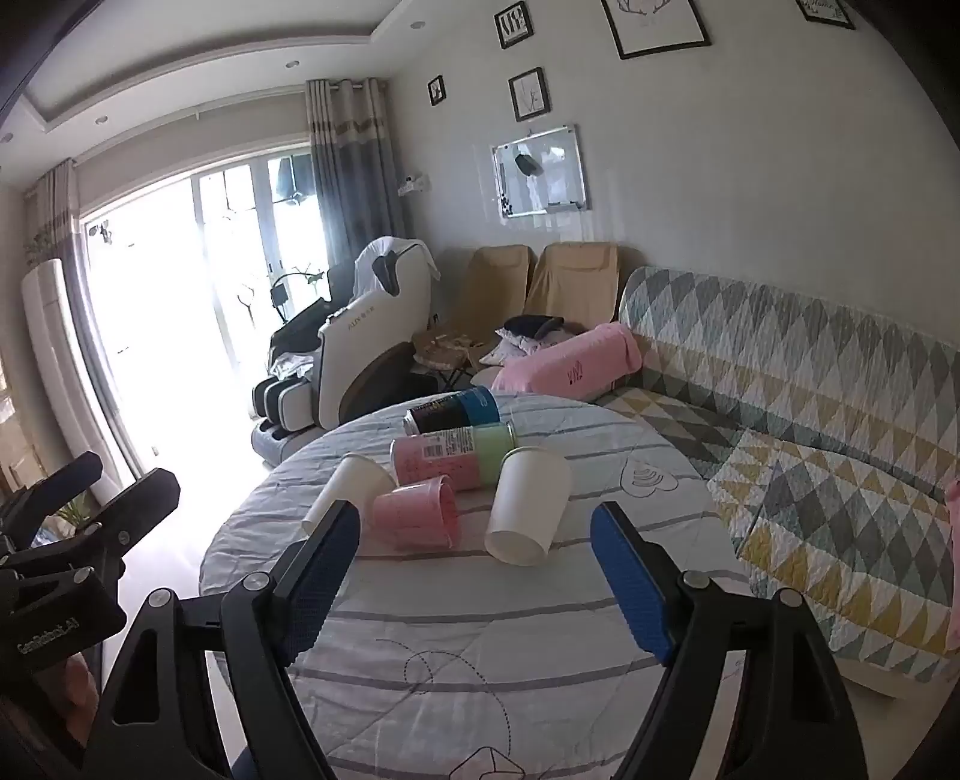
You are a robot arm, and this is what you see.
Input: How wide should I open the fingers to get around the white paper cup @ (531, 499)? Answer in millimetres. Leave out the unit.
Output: 56
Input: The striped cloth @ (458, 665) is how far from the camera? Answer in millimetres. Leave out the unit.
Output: 207
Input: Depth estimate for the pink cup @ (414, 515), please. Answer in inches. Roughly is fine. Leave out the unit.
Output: 11
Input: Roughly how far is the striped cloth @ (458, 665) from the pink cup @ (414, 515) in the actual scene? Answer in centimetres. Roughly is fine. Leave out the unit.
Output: 13
